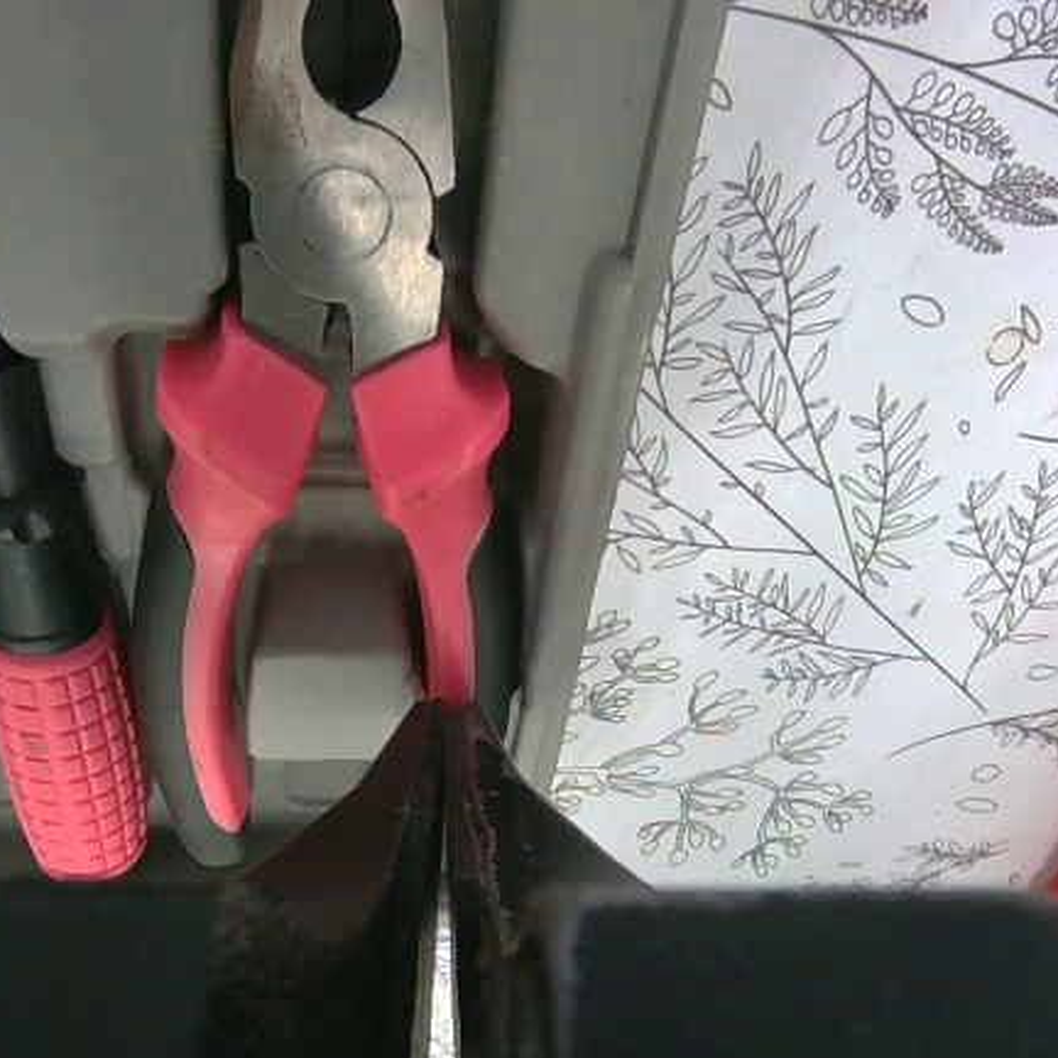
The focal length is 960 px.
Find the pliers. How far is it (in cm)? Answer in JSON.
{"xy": [346, 184], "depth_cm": 10.3}
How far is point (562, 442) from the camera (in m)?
0.12
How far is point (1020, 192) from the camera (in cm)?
13.2
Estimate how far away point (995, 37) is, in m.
0.12
